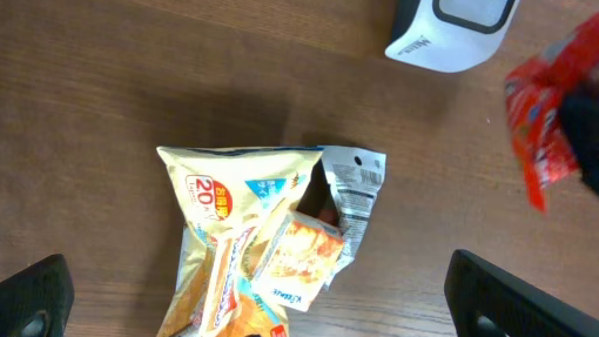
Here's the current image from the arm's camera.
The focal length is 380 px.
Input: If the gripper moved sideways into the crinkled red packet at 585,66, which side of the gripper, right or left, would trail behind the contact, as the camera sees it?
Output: left
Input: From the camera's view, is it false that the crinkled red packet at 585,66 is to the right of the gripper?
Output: no
